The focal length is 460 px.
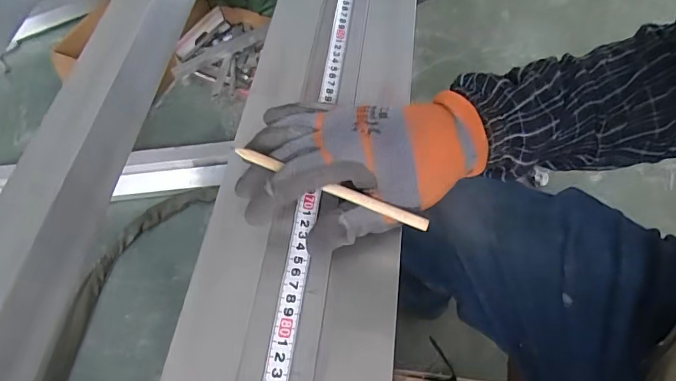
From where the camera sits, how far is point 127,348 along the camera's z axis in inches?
38.56

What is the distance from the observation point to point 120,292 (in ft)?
3.38

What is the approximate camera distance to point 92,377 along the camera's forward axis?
92.4cm

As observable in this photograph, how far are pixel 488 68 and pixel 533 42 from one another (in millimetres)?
250

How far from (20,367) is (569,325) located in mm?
1382

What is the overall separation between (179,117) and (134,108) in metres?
0.11

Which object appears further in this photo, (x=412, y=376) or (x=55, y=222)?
(x=55, y=222)

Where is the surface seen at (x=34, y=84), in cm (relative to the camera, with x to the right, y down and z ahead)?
(-87.7, -30.5, 132.9)

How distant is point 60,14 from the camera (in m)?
1.34

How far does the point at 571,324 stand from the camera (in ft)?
1.44

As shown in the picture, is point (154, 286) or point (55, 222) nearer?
point (154, 286)

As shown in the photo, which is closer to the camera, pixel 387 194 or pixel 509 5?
pixel 387 194

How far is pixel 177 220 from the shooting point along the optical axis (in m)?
1.11

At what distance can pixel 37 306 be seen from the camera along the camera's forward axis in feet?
4.17

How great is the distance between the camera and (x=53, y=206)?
123.4 cm

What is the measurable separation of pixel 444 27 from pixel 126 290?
1.13 m

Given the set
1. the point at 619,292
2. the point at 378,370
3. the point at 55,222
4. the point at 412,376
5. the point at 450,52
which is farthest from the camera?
the point at 450,52

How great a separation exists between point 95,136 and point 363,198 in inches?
43.11

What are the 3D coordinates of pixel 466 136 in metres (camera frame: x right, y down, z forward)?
(0.089, -0.037, 0.321)

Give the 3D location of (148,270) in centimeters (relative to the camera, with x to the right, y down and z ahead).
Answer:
(-44.1, 18.6, 106.6)

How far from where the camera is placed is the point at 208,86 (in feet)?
4.24

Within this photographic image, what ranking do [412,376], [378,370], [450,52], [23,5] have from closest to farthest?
[378,370] → [412,376] → [23,5] → [450,52]

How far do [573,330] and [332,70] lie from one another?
1.110 feet
